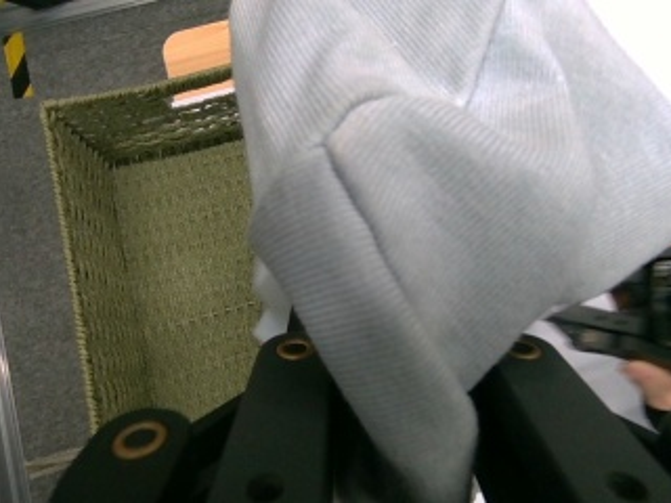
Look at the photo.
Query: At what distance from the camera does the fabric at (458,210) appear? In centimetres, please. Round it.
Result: 7 cm.
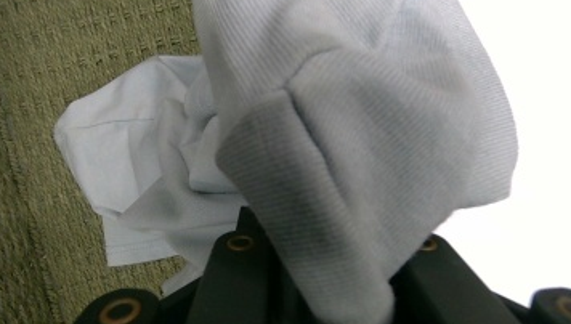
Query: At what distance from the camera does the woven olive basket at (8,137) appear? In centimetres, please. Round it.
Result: 27 cm.
